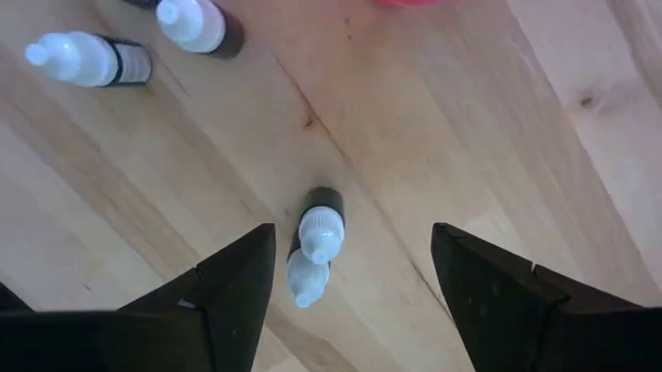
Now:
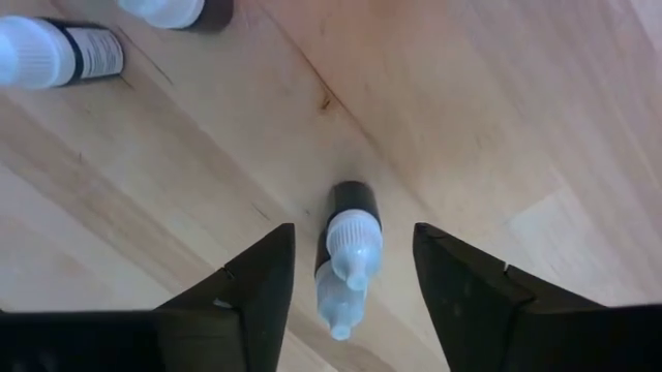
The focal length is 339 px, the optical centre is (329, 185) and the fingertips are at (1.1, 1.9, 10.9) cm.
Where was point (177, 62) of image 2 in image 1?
[194, 78]
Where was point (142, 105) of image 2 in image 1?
[158, 110]
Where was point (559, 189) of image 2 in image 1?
[492, 206]
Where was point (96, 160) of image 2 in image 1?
[112, 151]
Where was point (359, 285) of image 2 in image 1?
[321, 259]
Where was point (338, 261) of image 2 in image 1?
[305, 241]
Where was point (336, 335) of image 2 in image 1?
[299, 302]
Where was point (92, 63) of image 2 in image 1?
[128, 72]
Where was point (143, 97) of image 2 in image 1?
[160, 103]
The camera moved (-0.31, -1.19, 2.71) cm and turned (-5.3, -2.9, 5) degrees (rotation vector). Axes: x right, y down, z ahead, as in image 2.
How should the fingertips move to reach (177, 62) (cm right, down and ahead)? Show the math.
Match in image 1: (194, 78)
Lens distortion: small
Corrected for the turn = (194, 78) rotated by (5.3, 2.9, -5) degrees = (199, 57)
Disparity in x = 199 − 177 = 22 px
Pixels from centre = 199 − 329 = -130 px
Depth = (focal length × move right − pixels from centre × move ahead) ÷ disparity = (339 × (-0.31) − (-130) × 2.71) ÷ 22 = (-105.09 − (-352.3)) ÷ 22 = 247.21 ÷ 22 = 11.2 cm
Right of the camera = (x − centre x) × depth ÷ focal length = (177 − 329) × 11.2 ÷ 339 = -5.0 cm
Down from the camera = (y − centre y) × depth ÷ focal length = (62 − 185) × 11.2 ÷ 339 = -4.1 cm
From the fingertips = (right, down, depth) − fingertips = (-5.0, -4.1, 11.2) − (1.1, 1.9, 10.9) = (-6.1, -6.0, 0.3) cm
Would closing now pinch that exact spot? no
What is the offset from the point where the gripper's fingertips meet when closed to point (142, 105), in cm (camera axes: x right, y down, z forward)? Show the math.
Match in image 1: (158, 110)
Lens distortion: small
Corrected for the turn = (158, 110) rotated by (5.3, 2.9, -5) degrees = (168, 93)
Disparity in x = 168 − 142 = 26 px
Pixels from centre = 168 − 329 = -161 px
Depth = (focal length × move right − pixels from centre × move ahead) ÷ disparity = (339 × (-0.31) − (-161) × 2.71) ÷ 26 = (-105.09 − (-436.31)) ÷ 26 = 331.22 ÷ 26 = 12.7 cm
Right of the camera = (x − centre x) × depth ÷ focal length = (142 − 329) × 12.7 ÷ 339 = -7.0 cm
Down from the camera = (y − centre y) × depth ÷ focal length = (105 − 185) × 12.7 ÷ 339 = -3.0 cm
From the fingertips = (right, down, depth) − fingertips = (-7.0, -3.0, 12.7) − (1.1, 1.9, 10.9) = (-8.1, -4.9, 1.8) cm
Would closing now pinch that exact spot? no
